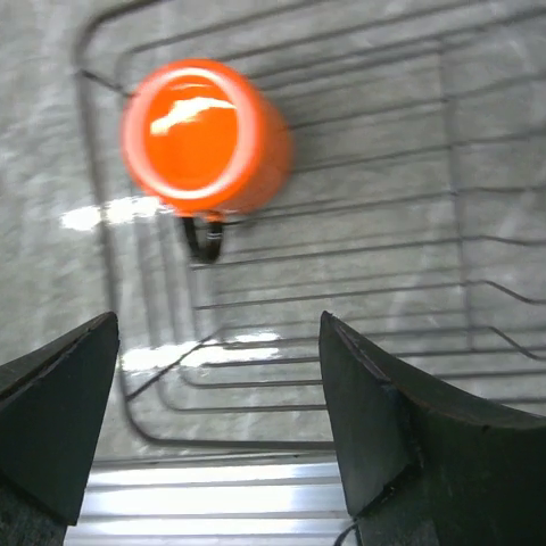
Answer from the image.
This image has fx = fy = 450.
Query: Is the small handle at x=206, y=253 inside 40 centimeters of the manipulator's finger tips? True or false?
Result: True.
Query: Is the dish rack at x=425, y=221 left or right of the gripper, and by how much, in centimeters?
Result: 14.3 centimeters right.
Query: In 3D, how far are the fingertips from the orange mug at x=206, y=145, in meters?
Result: 0.127 meters.
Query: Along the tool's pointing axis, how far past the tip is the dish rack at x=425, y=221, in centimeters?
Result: 15.1 centimeters.
